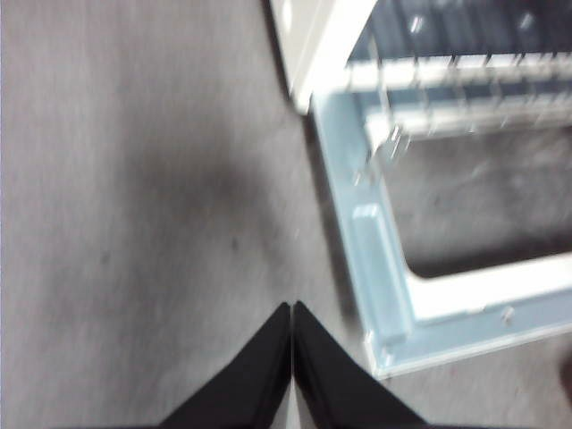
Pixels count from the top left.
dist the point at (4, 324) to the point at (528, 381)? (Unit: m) The distance of the point at (4, 324) from the point at (528, 381) is about 0.319 metres.
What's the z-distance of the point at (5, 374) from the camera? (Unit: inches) The point at (5, 374) is at a depth of 8.4 inches.
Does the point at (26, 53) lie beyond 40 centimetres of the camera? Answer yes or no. no
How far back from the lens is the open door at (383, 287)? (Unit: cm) The camera sees the open door at (383, 287) at a depth of 22.4 centimetres.
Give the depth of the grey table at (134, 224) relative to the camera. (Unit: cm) The grey table at (134, 224) is at a depth of 25.0 centimetres.
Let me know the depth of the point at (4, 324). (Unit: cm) Measured from the camera, the point at (4, 324) is 22.0 centimetres away.
